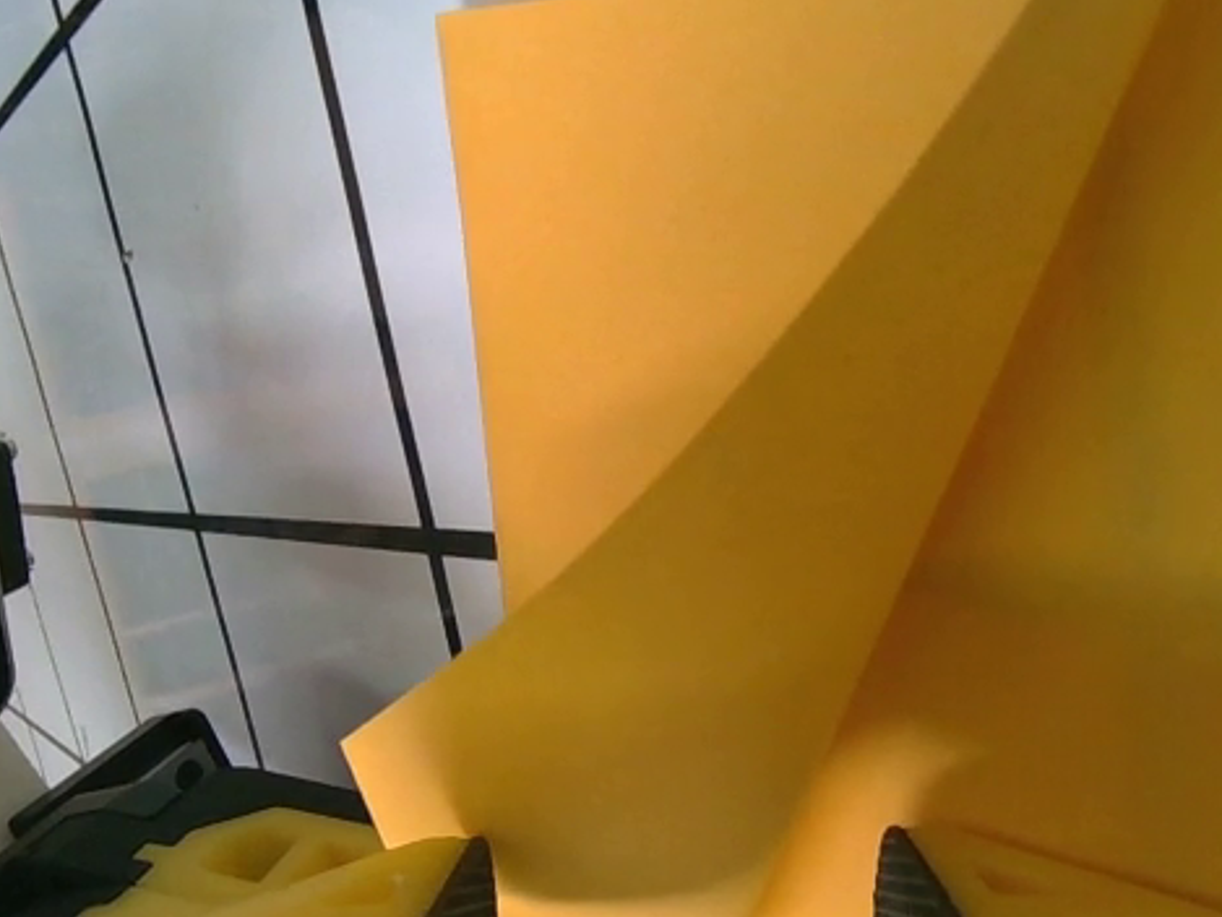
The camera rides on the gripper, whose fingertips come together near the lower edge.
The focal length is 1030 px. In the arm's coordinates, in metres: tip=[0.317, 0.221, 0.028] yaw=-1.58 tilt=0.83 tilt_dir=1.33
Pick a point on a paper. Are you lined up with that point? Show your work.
Paper: at (811, 470)
Where the gripper would land, going straight down: (715, 867)
Gap right in the image ≈ 0.009 m
Gap up in the image ≈ 0.039 m
Image right, in the arm's axes = (cos(yaw), sin(yaw)) = (cos(-1.58), sin(-1.58)) = (-0.009, -1.000)
Image up, in the arm's axes = (-sin(yaw), cos(yaw)) = (1.000, -0.009)
Move = gap right · image right + gap up · image up = 0.009 · (-0.009, -1.000) + 0.039 · (1.000, -0.009) = (0.039, -0.009) m
New position = tip + move = (0.317, 0.221) + (0.039, -0.009) = (0.356, 0.212) m
Distance to move = √(0.039² + (-0.009)²) = 0.040 m
Lined up (within 0.02 m)? 0.040 ≥ 0.02, so no
